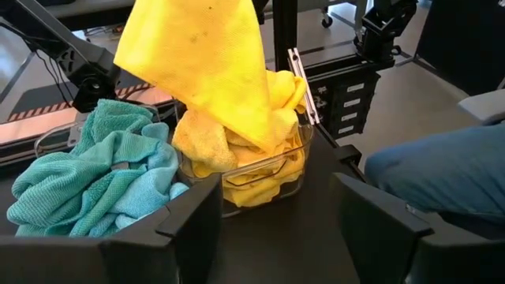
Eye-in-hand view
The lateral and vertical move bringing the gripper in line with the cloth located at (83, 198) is 0.18 metres to the left and 0.08 metres down.
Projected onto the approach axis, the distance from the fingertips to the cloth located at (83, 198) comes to 0.11 metres.
